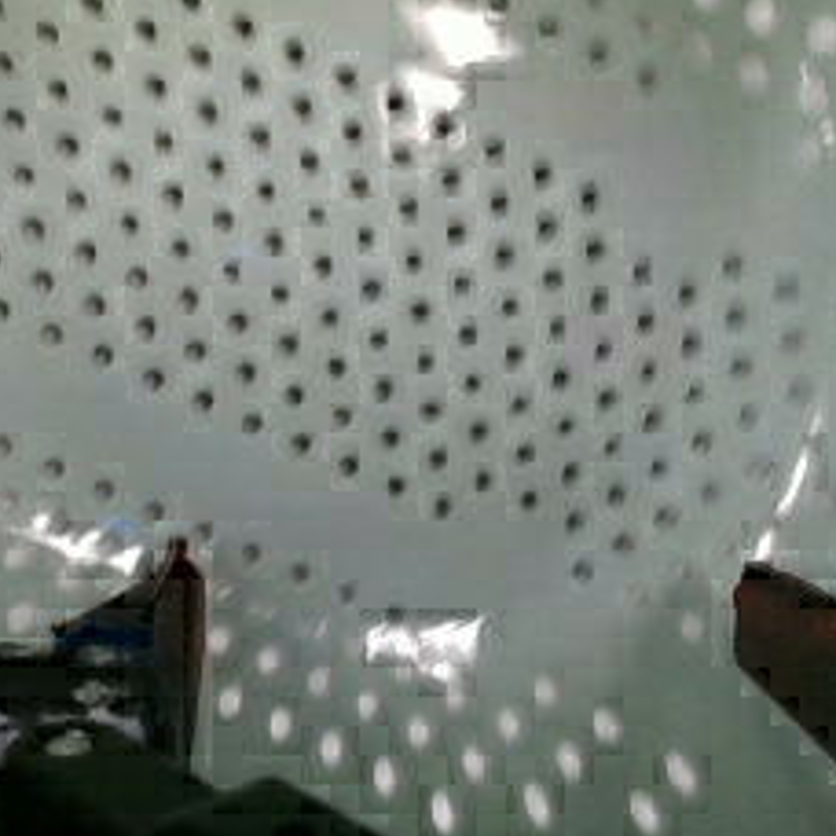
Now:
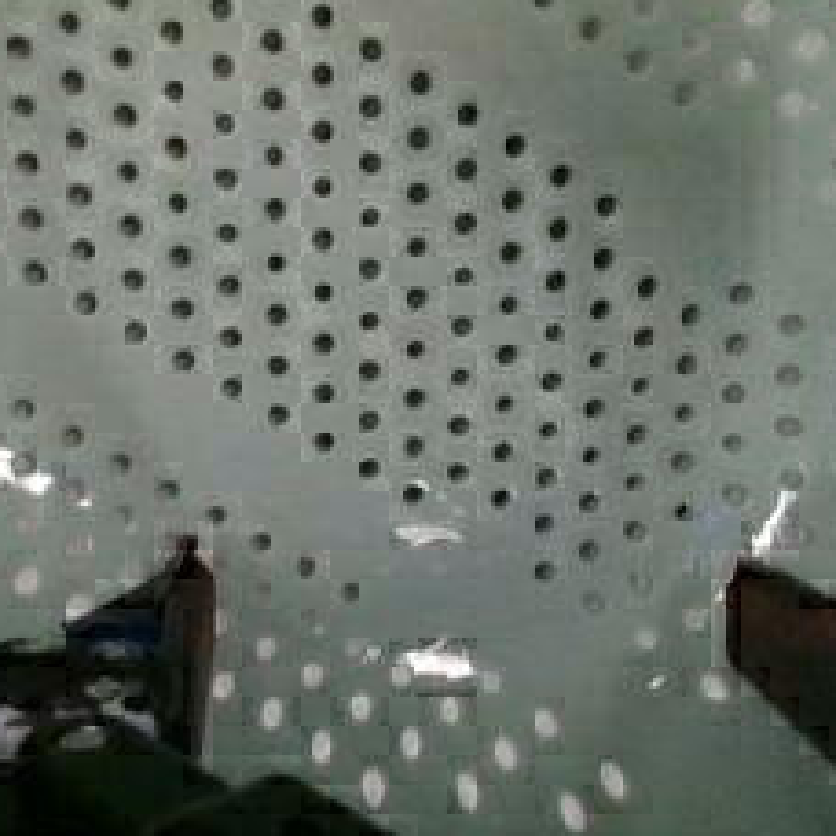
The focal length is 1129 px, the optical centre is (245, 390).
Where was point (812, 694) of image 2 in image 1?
on the gripper
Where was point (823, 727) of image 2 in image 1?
on the gripper
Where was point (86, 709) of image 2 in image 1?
on the gripper
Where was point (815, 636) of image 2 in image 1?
on the gripper
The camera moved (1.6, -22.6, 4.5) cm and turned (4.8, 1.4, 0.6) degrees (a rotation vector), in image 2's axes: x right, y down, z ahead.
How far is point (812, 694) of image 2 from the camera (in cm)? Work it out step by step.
Same point in image 1: it moves with the camera, so can't triangulate
Depth by eye ≈ 14.9 cm
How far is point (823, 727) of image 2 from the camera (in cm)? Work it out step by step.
Same point in image 1: it moves with the camera, so can't triangulate
Depth by eye ≈ 14.6 cm
